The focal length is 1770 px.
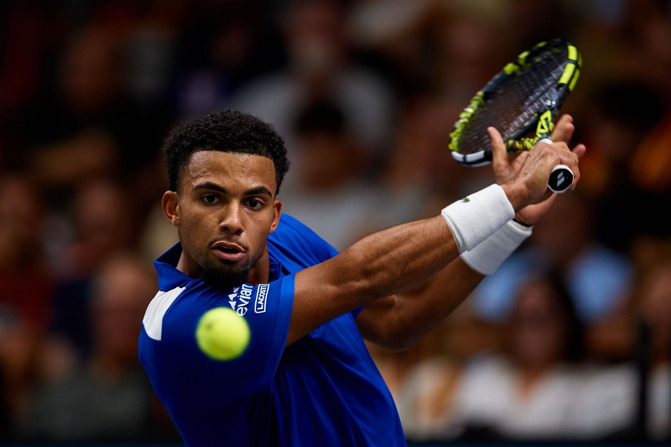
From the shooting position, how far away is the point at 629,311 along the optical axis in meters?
10.9

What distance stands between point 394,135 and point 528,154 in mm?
8002

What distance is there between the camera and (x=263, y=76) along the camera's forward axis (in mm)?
15930

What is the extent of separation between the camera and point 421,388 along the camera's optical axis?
10.8 metres

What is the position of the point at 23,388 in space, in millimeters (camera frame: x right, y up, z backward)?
(-2063, -1091, -11672)

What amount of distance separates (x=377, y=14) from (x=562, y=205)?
14.3 feet

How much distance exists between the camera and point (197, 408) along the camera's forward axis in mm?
5980

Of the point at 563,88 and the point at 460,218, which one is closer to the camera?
the point at 460,218

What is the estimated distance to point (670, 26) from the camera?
13.0 meters

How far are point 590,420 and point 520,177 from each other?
14.2 ft

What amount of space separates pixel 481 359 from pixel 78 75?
23.5 feet

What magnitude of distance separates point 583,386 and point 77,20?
9.22m

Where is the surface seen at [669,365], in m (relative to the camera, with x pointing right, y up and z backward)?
(1.91, -0.81, -10.11)

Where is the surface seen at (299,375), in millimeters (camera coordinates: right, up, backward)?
(-126, -531, -6152)

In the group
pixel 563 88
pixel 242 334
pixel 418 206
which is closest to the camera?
pixel 242 334

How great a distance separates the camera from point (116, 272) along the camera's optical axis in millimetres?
12758

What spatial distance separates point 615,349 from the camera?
10359 millimetres

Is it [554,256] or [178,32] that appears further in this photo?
[178,32]

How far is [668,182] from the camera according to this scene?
462 inches

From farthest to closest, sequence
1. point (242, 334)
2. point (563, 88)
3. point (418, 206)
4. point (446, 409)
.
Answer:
1. point (418, 206)
2. point (446, 409)
3. point (563, 88)
4. point (242, 334)

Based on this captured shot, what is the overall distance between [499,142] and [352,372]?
3.91 ft

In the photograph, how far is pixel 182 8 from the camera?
1733 centimetres

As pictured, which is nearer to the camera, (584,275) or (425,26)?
(584,275)
